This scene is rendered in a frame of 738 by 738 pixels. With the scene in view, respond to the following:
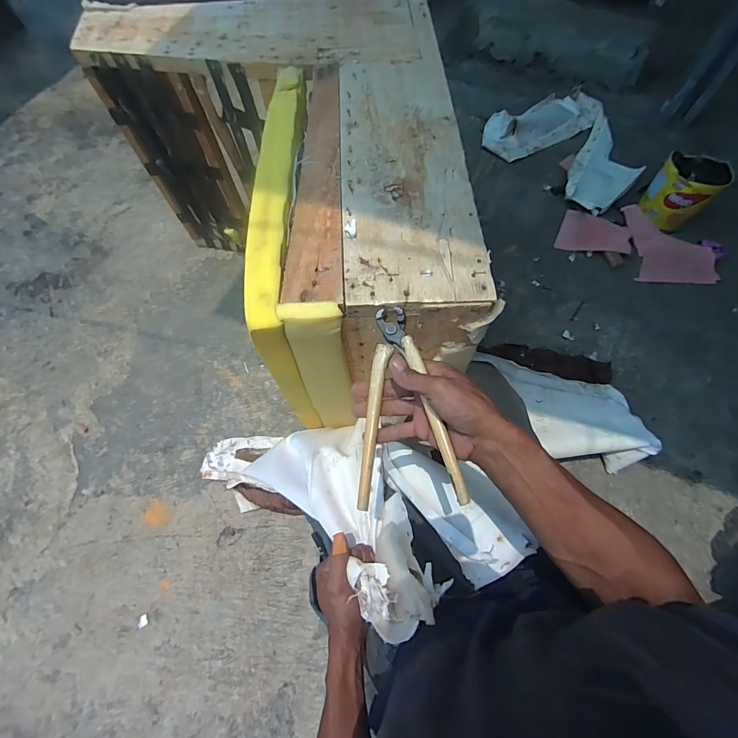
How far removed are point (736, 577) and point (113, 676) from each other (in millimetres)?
1168

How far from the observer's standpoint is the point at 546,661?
0.272 metres

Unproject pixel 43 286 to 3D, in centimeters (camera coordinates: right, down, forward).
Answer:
(-90.7, -23.1, 105.7)

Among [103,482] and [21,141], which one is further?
[21,141]

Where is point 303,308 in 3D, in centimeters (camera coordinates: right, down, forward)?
(-7.3, -6.8, 42.7)

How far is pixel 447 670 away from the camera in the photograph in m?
0.326

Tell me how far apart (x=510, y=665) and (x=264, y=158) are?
637 mm

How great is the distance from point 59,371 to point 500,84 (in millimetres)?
1672

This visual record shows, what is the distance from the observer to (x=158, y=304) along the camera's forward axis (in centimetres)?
103.3

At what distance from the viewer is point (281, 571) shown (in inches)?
30.15

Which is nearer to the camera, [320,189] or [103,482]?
[320,189]

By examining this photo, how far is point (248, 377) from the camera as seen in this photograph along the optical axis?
37.06 inches

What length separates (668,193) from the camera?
1.017 metres

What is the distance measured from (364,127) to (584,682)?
0.654m

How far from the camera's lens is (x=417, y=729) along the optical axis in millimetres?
273

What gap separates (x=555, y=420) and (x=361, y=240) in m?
0.608

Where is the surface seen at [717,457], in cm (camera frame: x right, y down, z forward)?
(75.4, 19.1, 81.9)

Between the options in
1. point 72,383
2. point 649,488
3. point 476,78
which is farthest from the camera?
point 476,78

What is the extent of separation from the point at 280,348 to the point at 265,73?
517 millimetres

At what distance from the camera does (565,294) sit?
40.15 inches

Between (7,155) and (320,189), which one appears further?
(7,155)

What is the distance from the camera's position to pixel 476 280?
17.41 inches

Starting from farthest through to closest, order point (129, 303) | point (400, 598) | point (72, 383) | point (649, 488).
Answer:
point (129, 303)
point (72, 383)
point (649, 488)
point (400, 598)
